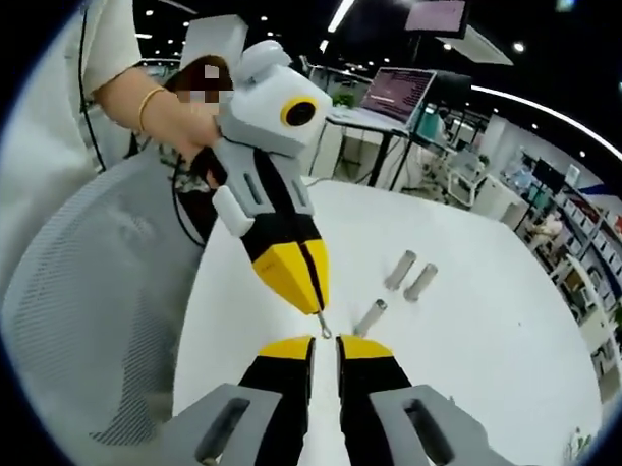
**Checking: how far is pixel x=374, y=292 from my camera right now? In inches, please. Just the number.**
11.3

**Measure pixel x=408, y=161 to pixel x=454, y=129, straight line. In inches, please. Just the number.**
166.5

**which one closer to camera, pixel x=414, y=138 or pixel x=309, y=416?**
pixel x=309, y=416

